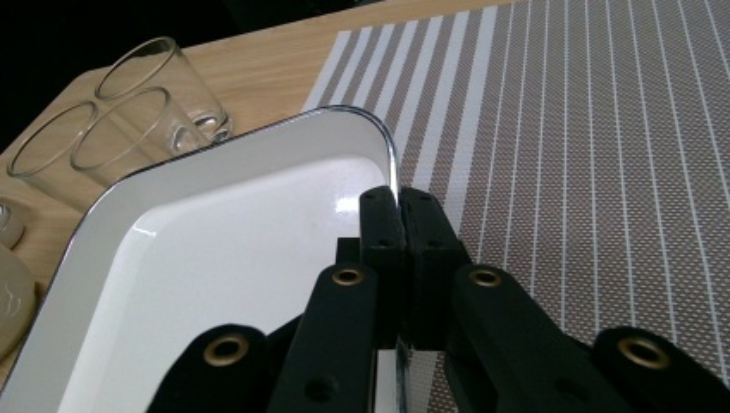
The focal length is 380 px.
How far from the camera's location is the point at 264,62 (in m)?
0.400

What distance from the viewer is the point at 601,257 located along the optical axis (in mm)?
169

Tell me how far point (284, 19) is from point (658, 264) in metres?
1.583

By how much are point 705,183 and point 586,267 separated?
2.68 inches

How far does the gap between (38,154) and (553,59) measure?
15.05 inches

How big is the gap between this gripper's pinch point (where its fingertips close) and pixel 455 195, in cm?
11.3

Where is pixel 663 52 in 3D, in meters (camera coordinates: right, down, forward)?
(0.178, -0.092, 0.221)

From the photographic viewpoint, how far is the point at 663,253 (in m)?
0.161

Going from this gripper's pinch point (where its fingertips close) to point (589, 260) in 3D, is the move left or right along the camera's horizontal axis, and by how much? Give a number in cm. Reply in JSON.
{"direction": "right", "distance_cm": 9.4}

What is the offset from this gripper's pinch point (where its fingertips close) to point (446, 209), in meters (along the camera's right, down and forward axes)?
(0.038, -0.005, 0.100)

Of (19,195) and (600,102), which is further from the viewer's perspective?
(19,195)

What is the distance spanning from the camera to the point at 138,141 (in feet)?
0.692

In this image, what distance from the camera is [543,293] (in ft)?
0.556

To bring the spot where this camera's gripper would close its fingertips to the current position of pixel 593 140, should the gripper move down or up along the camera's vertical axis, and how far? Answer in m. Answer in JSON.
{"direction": "up", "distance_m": 0.043}

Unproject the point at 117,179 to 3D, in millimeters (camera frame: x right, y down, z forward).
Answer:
(-147, -16, 222)

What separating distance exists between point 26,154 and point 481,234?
1.082 ft

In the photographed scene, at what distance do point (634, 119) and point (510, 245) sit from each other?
0.101 m

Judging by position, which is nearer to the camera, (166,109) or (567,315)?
(567,315)

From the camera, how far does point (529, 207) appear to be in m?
0.195

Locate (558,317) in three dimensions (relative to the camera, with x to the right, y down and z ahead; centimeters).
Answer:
(8.5, 4.8, 16.2)

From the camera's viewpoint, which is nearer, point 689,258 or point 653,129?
point 689,258

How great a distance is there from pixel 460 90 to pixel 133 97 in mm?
227

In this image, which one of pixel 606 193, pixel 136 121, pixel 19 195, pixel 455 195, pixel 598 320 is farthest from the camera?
pixel 19 195

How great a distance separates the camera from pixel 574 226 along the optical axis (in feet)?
0.595

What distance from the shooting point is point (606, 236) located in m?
0.173

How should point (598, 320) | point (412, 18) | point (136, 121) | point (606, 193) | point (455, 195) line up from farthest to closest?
point (412, 18)
point (136, 121)
point (455, 195)
point (606, 193)
point (598, 320)

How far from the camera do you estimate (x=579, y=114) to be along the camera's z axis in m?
0.217
